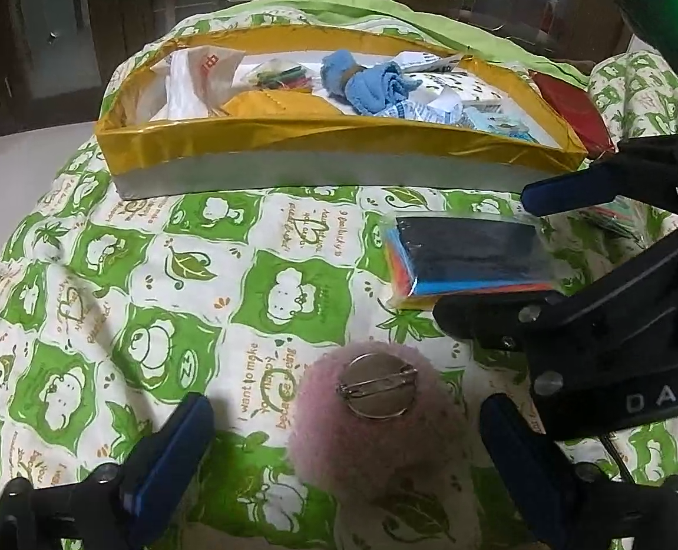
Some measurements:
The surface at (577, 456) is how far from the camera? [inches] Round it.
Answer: 4 inches
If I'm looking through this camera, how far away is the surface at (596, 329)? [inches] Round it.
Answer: 3 inches
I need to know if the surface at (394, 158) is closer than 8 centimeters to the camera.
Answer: no
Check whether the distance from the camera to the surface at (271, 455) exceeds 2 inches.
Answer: yes
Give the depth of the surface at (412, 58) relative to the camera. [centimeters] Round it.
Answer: 28 centimeters
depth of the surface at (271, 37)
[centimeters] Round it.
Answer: 27 centimeters
